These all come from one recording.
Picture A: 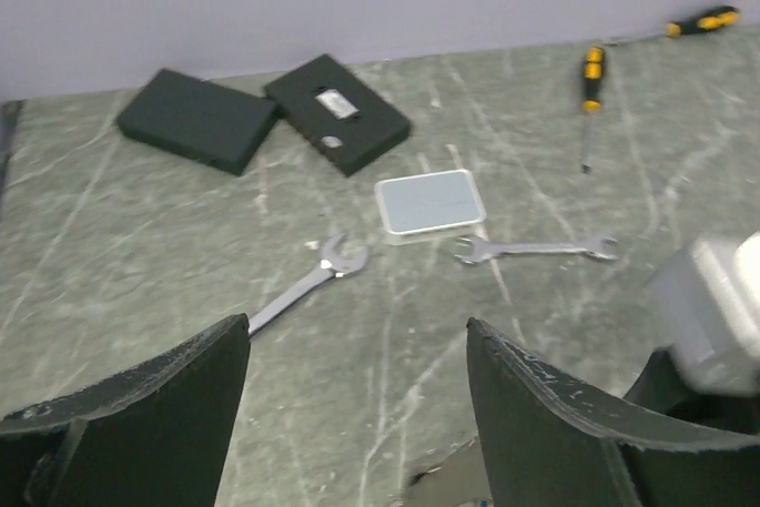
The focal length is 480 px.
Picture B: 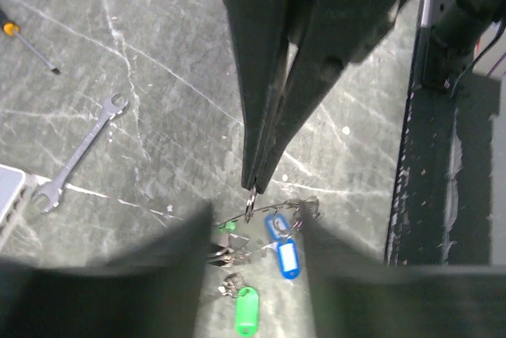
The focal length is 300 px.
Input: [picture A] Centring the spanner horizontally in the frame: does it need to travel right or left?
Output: left
